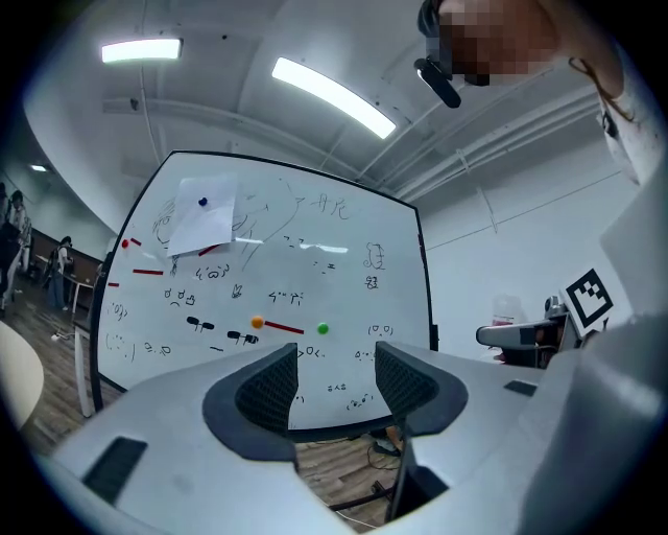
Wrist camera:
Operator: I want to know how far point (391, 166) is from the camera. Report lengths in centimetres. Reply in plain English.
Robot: In camera coordinates, point (391, 166) has a depth of 221.4 centimeters.
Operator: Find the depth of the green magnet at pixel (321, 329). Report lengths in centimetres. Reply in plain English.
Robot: The green magnet at pixel (321, 329) sits 41.9 centimeters from the camera.
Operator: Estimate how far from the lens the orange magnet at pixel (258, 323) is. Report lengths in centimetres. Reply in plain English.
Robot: As far as I can tell, the orange magnet at pixel (258, 323) is 37.0 centimeters from the camera.
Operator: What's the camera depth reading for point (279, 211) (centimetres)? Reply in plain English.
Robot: From where the picture was taken, point (279, 211) is about 48.3 centimeters away.
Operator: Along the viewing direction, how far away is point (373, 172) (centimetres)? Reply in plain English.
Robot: The depth of point (373, 172) is 244.6 centimeters.
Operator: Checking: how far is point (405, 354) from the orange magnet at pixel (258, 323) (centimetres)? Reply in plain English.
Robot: The distance from point (405, 354) to the orange magnet at pixel (258, 323) is 39.4 centimeters.
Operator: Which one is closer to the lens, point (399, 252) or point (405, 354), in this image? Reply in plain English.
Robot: Depth-wise, of point (399, 252) and point (405, 354), the nearer is point (405, 354).
